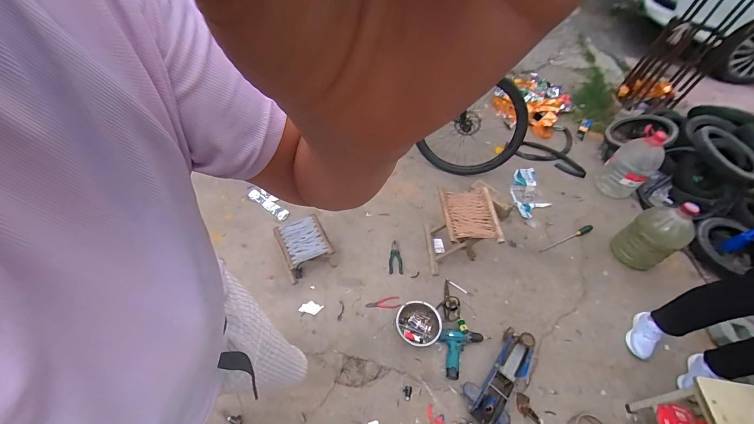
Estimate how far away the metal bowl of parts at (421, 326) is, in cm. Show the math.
Edge pixels: (395, 323), (442, 323)
Actual size parallel to the image plane: about 19.8 cm
Size in the image = 442 - 395 = 47 px
Focal length: about 320 px
Depth = focal length * actual size / size in the image = 320 * 19.8 / 47 = 134.8 cm
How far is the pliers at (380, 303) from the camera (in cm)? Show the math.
Edge pixels: (367, 303), (399, 298)
Actual size parallel to the image plane: about 14.3 cm
Size in the image = sqrt((399 - 367)^2 + (303 - 298)^2) = 32 px
Depth = focal length * actual size / size in the image = 320 * 14.3 / 32 = 143.0 cm
